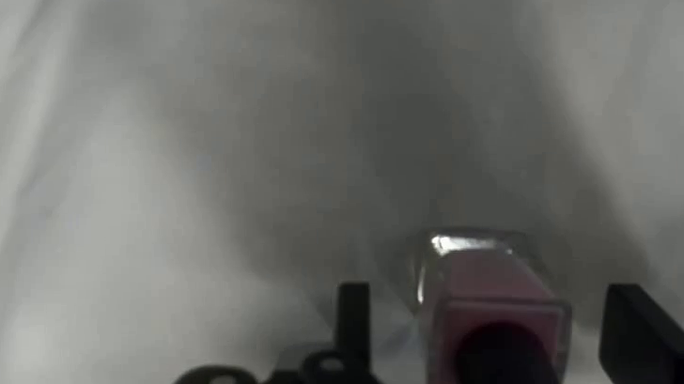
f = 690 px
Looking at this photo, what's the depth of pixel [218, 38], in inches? Roughly 6.4 inches from the viewpoint.
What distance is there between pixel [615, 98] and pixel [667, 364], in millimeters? Approximately 65 millimeters.
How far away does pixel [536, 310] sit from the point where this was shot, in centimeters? 13.2 centimeters from the camera.
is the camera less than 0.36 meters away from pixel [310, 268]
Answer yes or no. Yes
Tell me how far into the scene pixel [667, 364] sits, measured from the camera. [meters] It's 0.129 meters away.
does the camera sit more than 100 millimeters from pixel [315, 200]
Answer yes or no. Yes
